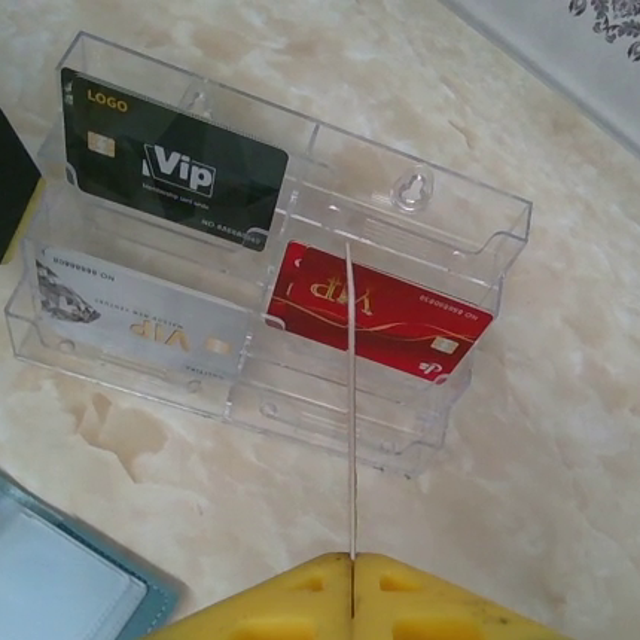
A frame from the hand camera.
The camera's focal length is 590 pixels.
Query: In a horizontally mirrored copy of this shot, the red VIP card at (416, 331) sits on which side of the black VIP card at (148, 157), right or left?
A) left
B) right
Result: A
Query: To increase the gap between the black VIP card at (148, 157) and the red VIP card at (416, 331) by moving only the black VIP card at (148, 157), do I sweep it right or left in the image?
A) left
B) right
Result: A
